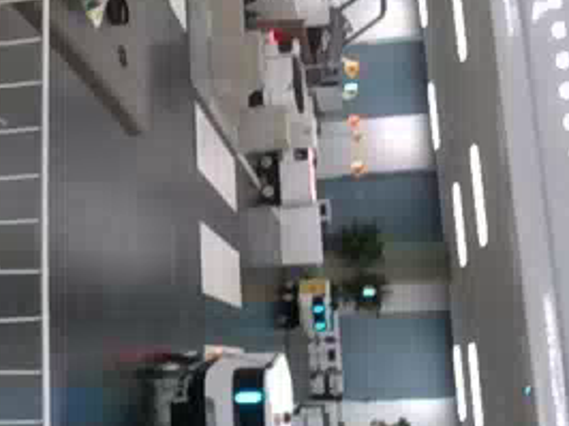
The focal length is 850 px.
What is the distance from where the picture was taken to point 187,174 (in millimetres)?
5536

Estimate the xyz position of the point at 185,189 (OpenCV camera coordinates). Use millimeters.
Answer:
(-652, -155, 5447)

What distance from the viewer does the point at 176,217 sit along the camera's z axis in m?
5.21

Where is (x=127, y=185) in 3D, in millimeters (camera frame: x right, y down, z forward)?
(-811, -144, 4282)

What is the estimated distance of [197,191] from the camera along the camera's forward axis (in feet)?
18.96

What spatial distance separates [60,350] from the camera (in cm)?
334.8

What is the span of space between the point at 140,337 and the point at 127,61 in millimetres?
2863

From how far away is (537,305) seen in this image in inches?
15.86

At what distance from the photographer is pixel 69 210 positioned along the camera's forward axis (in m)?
3.50

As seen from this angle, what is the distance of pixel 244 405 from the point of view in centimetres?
434.4

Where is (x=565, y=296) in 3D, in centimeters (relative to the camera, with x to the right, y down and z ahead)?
(12.6, 3.8, 40.3)

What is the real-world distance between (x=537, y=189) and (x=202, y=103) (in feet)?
19.34

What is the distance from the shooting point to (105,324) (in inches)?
152.76

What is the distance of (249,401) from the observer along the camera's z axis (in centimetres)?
434.0

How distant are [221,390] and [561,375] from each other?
408.7 centimetres
